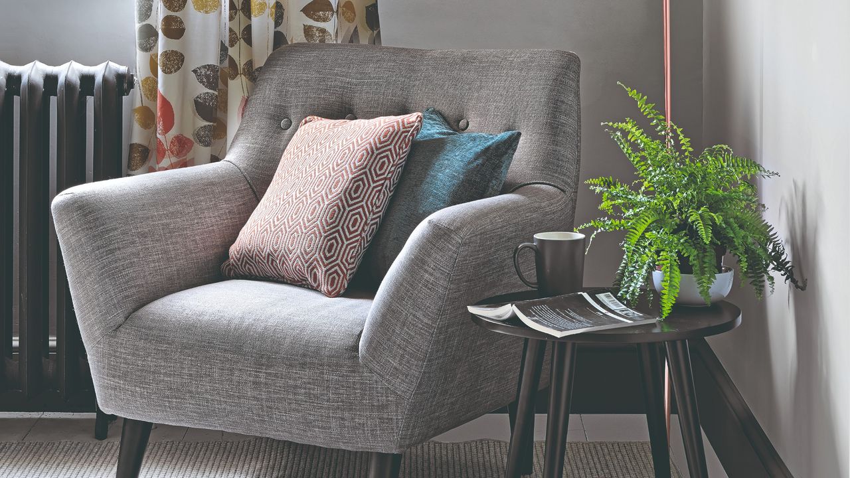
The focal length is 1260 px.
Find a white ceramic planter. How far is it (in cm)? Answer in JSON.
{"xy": [694, 291], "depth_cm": 234.7}
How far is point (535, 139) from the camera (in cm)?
293.5
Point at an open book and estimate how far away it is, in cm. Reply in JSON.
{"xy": [568, 314], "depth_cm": 225.7}
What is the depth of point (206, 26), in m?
3.38
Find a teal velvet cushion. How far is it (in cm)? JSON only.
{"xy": [437, 183], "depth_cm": 275.3}
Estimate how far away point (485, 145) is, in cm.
276.1
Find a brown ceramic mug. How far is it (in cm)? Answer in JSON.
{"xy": [555, 262], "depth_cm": 238.2}
